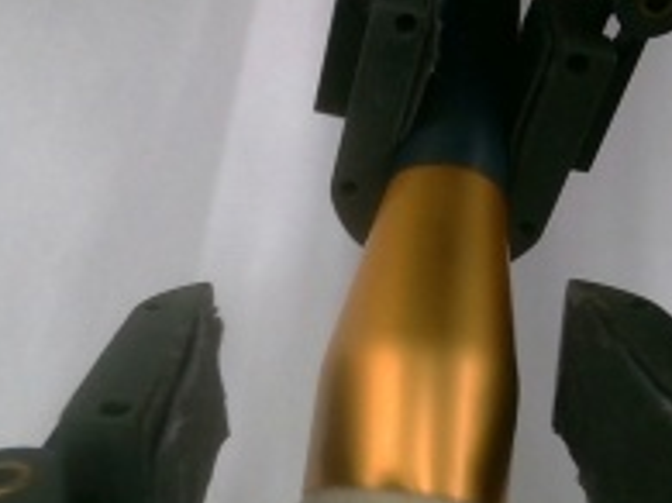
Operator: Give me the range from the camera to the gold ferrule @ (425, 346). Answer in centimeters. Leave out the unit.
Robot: 8.7
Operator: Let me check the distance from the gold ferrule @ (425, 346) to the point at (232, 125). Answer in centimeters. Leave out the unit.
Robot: 12.0
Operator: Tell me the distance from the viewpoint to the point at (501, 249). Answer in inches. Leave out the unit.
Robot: 3.9
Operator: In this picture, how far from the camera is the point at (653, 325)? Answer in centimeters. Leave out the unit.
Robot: 8.6
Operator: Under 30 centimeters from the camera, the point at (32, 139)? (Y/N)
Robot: Y
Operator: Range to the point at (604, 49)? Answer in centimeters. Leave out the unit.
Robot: 10.1
